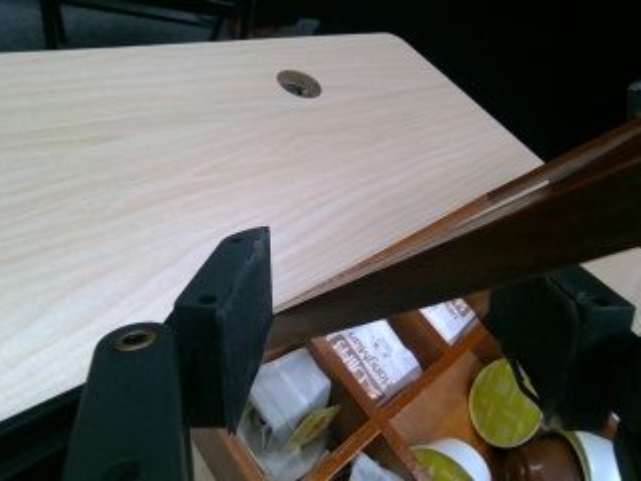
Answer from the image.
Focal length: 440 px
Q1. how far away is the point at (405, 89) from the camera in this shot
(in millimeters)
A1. It's 543 millimetres away.

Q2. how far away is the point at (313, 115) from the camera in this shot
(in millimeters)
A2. It's 443 millimetres away.

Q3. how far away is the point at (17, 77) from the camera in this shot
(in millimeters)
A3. It's 344 millimetres away.

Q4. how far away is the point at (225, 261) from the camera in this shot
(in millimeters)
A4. It's 87 millimetres away.

